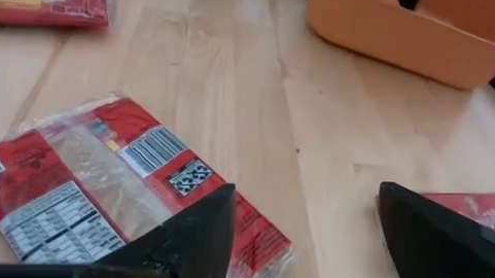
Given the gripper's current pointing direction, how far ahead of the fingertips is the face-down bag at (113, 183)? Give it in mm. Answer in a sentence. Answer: Along the gripper's pointing direction, the face-down bag at (113, 183) lies ahead of the fingertips by 65mm.
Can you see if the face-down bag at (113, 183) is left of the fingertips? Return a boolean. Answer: true
